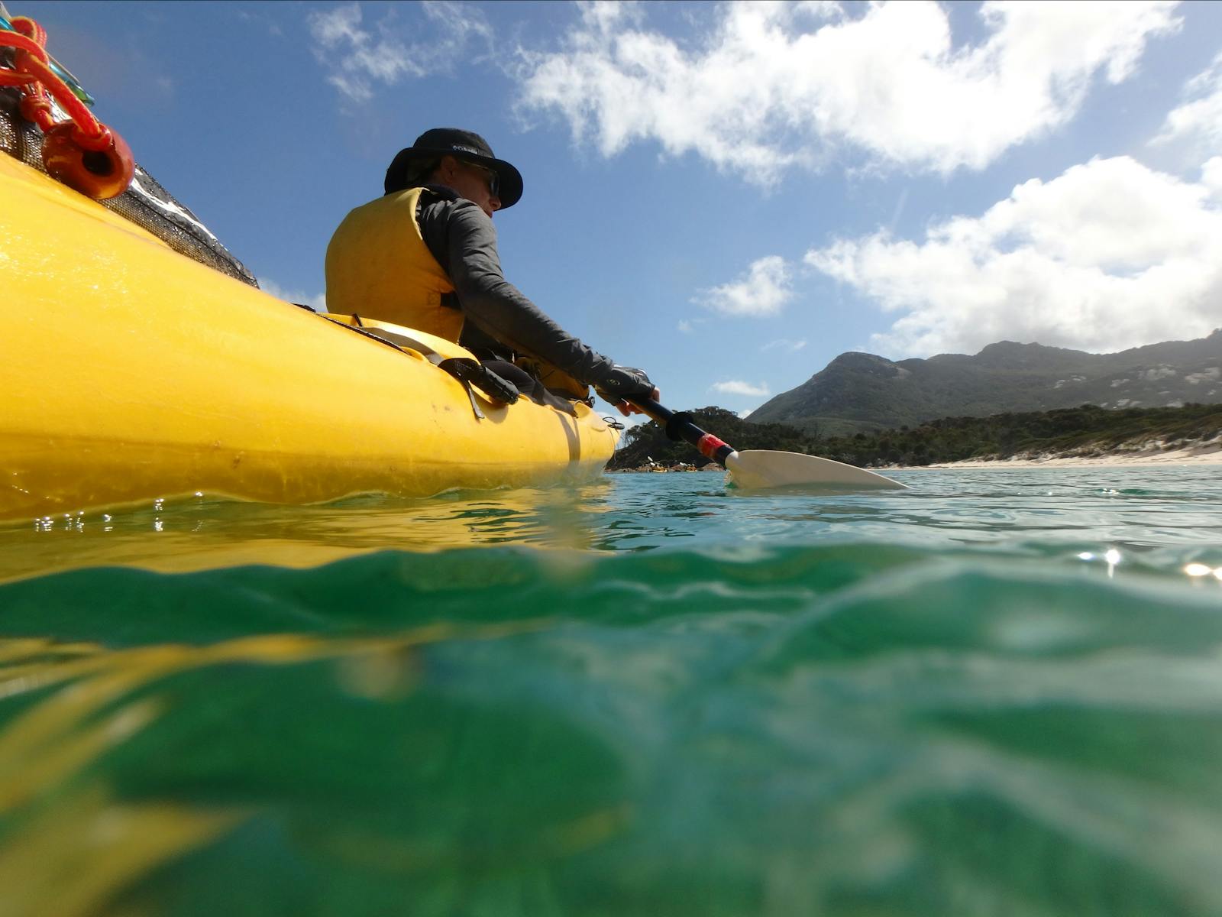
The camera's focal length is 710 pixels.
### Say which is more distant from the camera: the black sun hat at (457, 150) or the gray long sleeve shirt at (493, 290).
The black sun hat sits farther back.

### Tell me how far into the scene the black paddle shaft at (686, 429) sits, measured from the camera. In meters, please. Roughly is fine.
1.82 m.

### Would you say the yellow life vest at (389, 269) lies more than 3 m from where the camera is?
No

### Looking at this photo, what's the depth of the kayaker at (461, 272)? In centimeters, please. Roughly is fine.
It's about 159 cm away.

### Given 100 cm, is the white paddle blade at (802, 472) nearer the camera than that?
No

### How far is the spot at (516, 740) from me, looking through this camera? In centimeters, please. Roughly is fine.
Maybe 50 cm.

